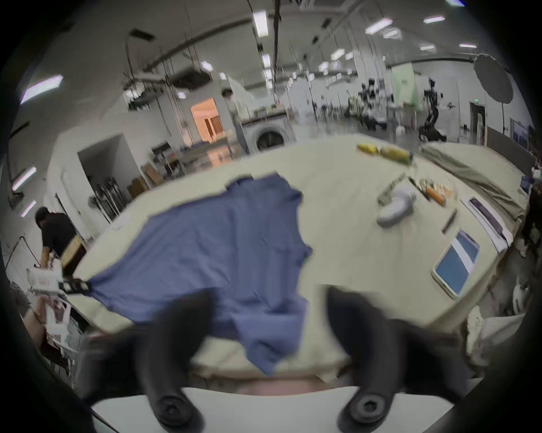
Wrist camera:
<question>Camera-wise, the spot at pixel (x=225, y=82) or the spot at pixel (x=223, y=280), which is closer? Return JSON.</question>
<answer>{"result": "spot at pixel (x=223, y=280)"}</answer>
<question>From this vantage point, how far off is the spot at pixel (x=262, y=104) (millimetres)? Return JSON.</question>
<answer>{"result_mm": 6268}</answer>
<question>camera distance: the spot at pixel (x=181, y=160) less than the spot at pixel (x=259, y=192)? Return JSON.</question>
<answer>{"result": false}</answer>
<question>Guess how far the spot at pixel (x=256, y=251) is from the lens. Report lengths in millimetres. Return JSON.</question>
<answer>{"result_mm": 321}</answer>
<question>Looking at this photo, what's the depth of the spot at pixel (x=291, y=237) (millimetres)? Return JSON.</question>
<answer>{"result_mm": 328}</answer>
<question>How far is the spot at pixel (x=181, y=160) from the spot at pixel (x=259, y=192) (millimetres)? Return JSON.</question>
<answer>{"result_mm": 1883}</answer>
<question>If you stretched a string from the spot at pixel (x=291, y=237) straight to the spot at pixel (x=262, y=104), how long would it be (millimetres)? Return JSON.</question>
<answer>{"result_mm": 7947}</answer>
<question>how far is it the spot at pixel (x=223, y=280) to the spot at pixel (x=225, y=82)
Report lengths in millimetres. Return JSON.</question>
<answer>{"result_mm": 7414}</answer>
